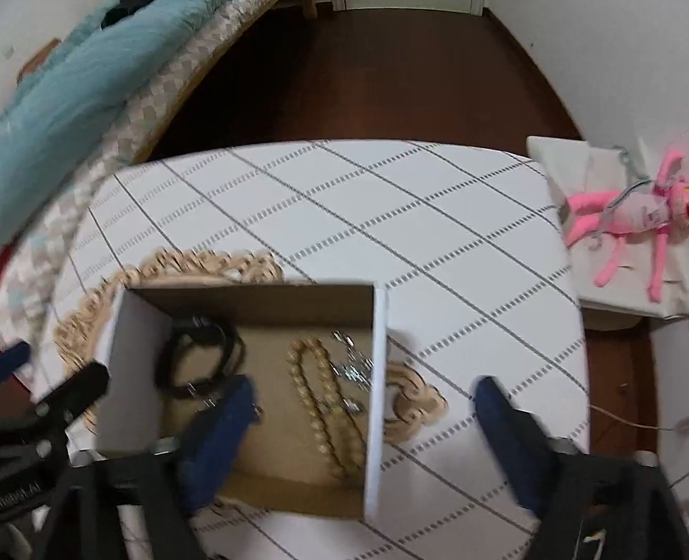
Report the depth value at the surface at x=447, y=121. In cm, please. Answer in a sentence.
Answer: In this image, the depth of the surface at x=447, y=121 is roughly 95.0 cm.
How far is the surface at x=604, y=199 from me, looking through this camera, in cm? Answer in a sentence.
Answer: In camera coordinates, the surface at x=604, y=199 has a depth of 49.8 cm.
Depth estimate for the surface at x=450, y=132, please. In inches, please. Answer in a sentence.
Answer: The surface at x=450, y=132 sits 36.5 in from the camera.
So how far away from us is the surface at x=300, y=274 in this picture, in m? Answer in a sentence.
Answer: The surface at x=300, y=274 lies at roughly 0.253 m from the camera.
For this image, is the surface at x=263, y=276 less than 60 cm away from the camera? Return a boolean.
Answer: true
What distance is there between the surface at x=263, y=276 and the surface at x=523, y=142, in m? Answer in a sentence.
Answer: The 3D distance between the surface at x=263, y=276 and the surface at x=523, y=142 comes to 1.020 m.
